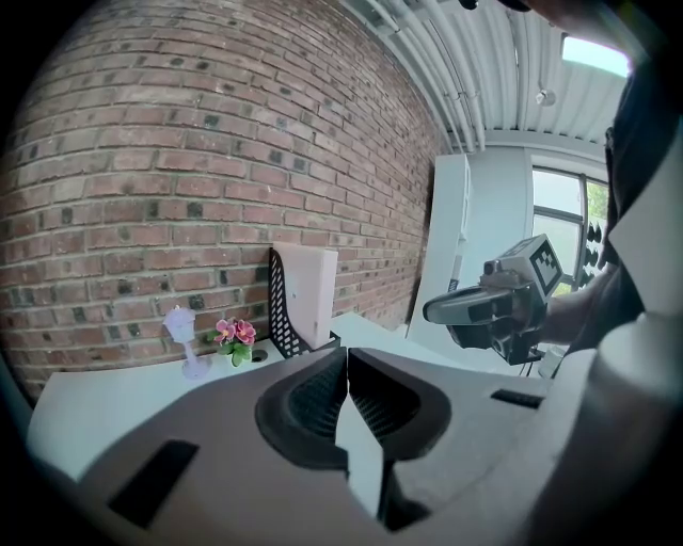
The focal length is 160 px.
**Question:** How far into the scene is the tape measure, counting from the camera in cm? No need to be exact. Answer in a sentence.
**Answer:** No tape measure in view, so I can't say.

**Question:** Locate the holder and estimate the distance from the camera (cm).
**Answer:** (x=280, y=312), 42 cm

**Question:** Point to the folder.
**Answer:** (x=311, y=293)

